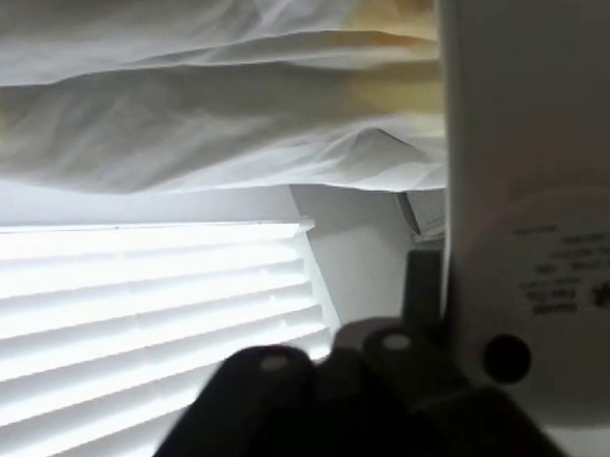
Input: Compared with the surface at (289, 221), is the white remote control near (542, 58) closer to the camera?
Output: yes
Input: Of the surface at (334, 29) and the surface at (421, 222), which has the smaller depth?
Output: the surface at (334, 29)
Input: I'm wondering how far the white remote control near (542, 58) is from the surface at (141, 52). Answer in m.
Output: 0.298 metres
Input: camera to the surface at (164, 101) distance pls
Answer in m.
Output: 0.551 metres
Input: Next: the surface at (238, 60) or the surface at (93, 313), which is closer to the camera?
Output: the surface at (238, 60)
Input: Check whether the distance from the camera to the surface at (141, 52) is below 0.6 metres.
Output: yes
Input: For the log: distance between the surface at (334, 29) and the surface at (93, 313)? Answer in m.
Output: 0.586 metres
Input: How far does the surface at (421, 222) sit from the surface at (164, 101)? Answer in m.
Output: 1.284 metres
